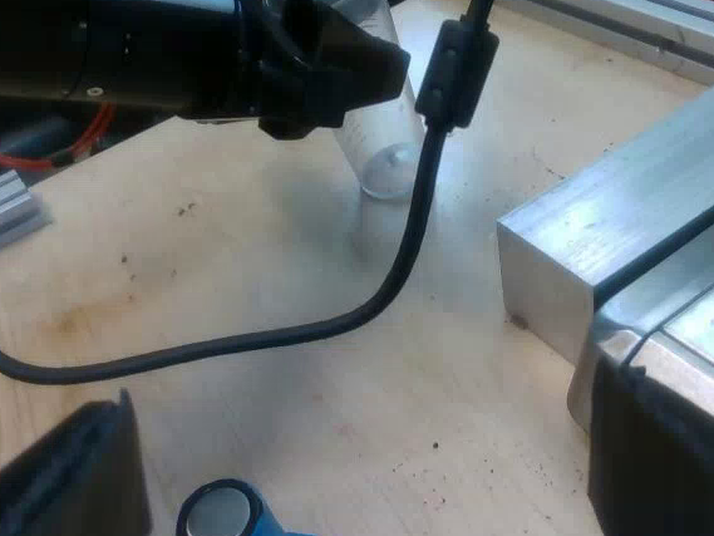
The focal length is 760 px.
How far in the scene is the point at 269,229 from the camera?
0.41 meters

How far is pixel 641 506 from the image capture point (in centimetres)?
9.4

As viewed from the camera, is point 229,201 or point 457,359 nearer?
point 457,359

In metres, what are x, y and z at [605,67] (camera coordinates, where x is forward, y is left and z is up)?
(0.446, -0.142, 0.115)

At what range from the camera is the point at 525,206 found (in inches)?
11.83

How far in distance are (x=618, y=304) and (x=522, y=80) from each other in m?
0.24

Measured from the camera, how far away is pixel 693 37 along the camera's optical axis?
0.41m

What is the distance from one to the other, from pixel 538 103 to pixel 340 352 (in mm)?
198

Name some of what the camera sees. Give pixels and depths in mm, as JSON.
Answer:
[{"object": "blue tamper", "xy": [236, 530], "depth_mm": 202}, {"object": "brushed metal block", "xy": [605, 235], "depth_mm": 279}]

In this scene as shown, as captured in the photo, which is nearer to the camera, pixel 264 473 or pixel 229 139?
pixel 264 473

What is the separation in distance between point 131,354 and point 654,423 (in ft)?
1.00

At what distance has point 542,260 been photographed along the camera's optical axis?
0.28 meters

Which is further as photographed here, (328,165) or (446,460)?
(328,165)

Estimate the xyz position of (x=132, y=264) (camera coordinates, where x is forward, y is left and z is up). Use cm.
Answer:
(40.8, 11.9, 0.2)

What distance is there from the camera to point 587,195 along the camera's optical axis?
11.72 inches

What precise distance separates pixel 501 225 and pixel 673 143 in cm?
7.8

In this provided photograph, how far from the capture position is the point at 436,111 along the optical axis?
9.50 inches

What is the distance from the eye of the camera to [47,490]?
7.7 cm
